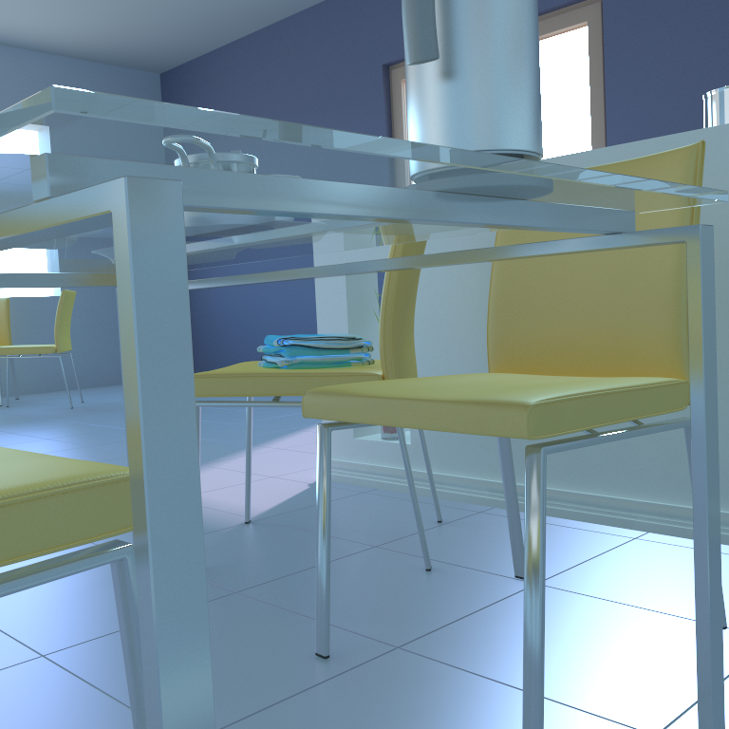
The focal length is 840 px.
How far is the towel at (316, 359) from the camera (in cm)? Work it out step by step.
Endpoints: (262, 361), (372, 359)
Real span ≈ 22.7 cm
Span in the image = √((372 - 262)² + (361 - 359)²) = 110 px
Depth = focal length · real span / span in the image = 840 · 22.7 / 110 = 173.3 cm
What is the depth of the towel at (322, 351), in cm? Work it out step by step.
Endpoints: (257, 351), (370, 351)
Real span ≈ 23.3 cm
Span in the image = 370 - 257 = 113 px
Depth = focal length · real span / span in the image = 840 · 23.3 / 113 = 173.2 cm
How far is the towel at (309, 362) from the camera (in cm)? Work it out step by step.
Endpoints: (259, 362), (374, 360)
Real span ≈ 23.6 cm
Span in the image = √((374 - 259)² + (362 - 360)²) = 115 px
Depth = focal length · real span / span in the image = 840 · 23.6 / 115 = 172.4 cm
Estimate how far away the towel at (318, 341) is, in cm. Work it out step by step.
Endpoints: (264, 341), (370, 341)
Real span ≈ 21.8 cm
Span in the image = 370 - 264 = 106 px
Depth = focal length · real span / span in the image = 840 · 21.8 / 106 = 172.8 cm
